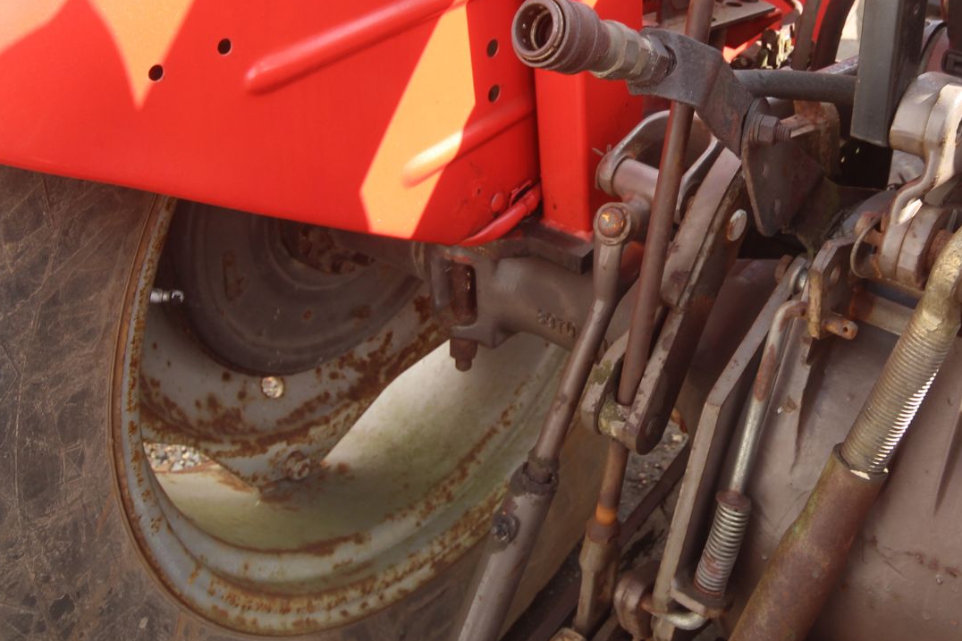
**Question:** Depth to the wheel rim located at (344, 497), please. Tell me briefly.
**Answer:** The depth is 1.019 m.

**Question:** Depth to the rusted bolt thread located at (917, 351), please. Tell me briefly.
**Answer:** That's 0.704 m.

